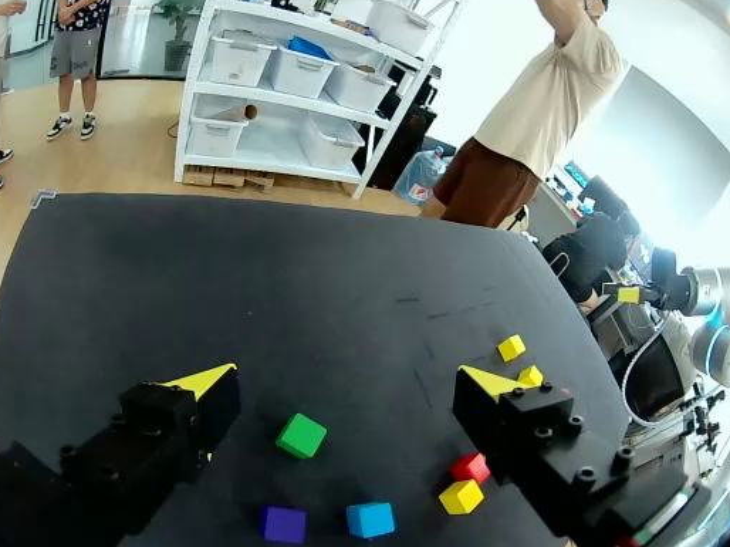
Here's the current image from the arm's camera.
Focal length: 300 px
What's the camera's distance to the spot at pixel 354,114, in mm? ~1433mm
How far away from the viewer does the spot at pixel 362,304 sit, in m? ~0.381m
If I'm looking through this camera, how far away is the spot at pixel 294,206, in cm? ~44.3cm
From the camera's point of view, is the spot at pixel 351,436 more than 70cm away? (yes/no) No
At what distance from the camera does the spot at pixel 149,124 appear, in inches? ~59.4in
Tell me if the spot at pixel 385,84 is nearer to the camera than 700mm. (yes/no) No
